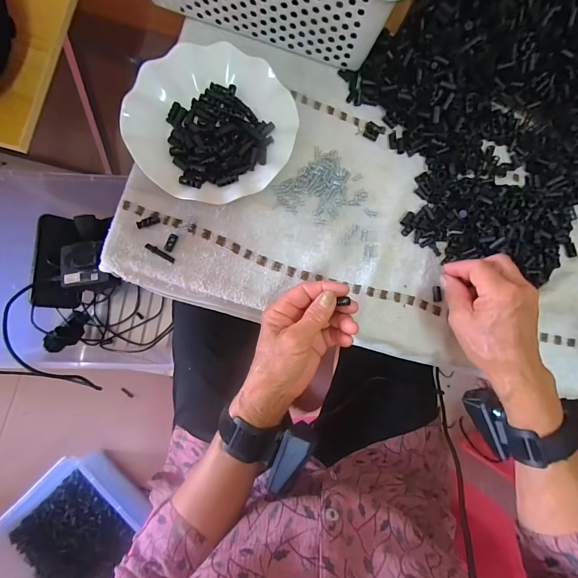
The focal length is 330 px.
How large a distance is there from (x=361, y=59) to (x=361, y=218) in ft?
0.615

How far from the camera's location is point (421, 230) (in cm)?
40.3

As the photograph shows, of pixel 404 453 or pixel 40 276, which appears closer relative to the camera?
pixel 404 453

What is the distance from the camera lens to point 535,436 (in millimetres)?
292

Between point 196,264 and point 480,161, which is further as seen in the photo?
point 480,161

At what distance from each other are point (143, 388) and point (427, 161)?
2.613ft

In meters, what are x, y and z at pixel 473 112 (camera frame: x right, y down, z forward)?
(0.222, -0.212, 0.400)

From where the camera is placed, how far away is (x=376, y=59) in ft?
1.317

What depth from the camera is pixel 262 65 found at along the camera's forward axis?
388 millimetres

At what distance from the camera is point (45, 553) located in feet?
2.427

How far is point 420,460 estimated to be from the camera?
0.451 metres

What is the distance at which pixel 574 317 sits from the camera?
0.401 m

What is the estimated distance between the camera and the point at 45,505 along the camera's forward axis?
0.746 metres

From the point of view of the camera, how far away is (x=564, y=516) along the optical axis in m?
0.286

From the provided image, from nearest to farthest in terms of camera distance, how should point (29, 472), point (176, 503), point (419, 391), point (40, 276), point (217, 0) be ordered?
point (176, 503) < point (217, 0) < point (419, 391) < point (40, 276) < point (29, 472)

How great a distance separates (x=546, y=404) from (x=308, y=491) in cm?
25.0

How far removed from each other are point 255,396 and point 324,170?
26.5cm

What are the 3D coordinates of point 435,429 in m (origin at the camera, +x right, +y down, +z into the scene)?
(0.208, 0.199, 0.473)

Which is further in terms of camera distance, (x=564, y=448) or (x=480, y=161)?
(x=480, y=161)

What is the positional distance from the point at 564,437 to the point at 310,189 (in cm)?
34.3

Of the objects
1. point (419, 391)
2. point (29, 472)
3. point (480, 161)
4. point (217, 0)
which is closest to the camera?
point (217, 0)

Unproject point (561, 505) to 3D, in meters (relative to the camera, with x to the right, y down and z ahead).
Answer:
(0.235, 0.186, 0.287)

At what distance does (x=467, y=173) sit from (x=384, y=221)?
4.78 inches
